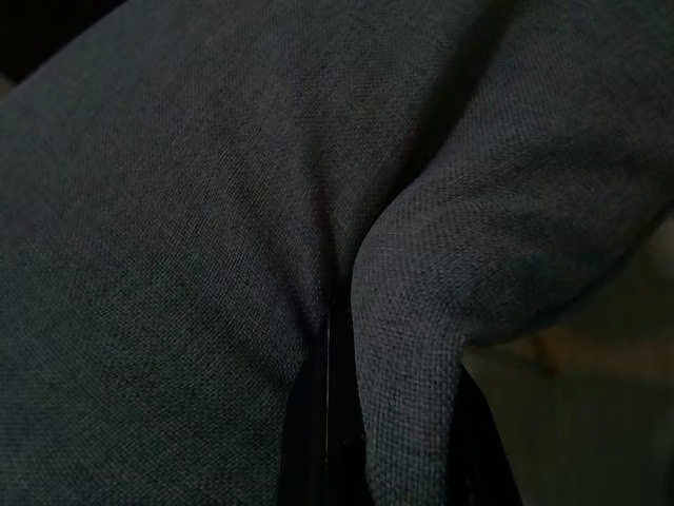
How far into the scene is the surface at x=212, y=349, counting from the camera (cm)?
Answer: approximately 9 cm
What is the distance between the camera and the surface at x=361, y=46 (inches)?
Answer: approximately 4 in
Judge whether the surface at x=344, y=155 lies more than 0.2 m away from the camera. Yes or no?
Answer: no
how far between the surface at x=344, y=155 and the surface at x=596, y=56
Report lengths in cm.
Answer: approximately 6 cm
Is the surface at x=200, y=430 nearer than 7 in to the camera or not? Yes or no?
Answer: yes
